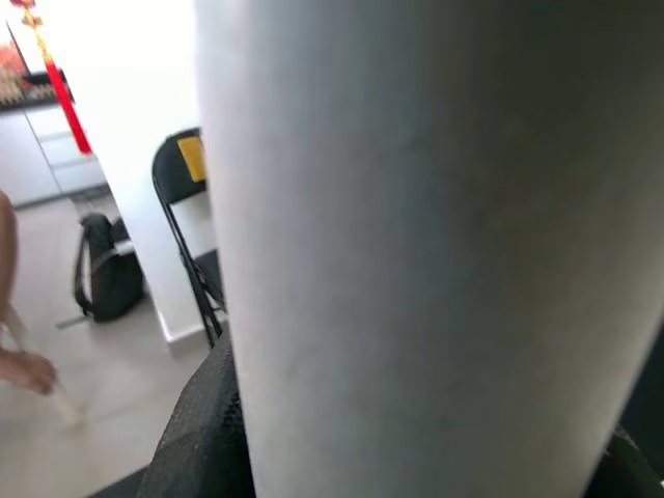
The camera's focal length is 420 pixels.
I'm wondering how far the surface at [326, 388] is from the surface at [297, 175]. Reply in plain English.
Straight-line distance, the surface at [297, 175] to the surface at [326, 388]: 2.8 cm.

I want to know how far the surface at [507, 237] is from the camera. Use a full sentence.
The distance between the lens and the surface at [507, 237] is 4.6 cm.

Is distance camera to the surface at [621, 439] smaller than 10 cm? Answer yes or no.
yes

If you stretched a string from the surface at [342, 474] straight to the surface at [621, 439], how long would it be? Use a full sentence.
The distance from the surface at [342, 474] to the surface at [621, 439] is 4.2 cm.

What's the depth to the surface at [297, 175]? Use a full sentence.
The depth at the surface at [297, 175] is 4.9 cm.

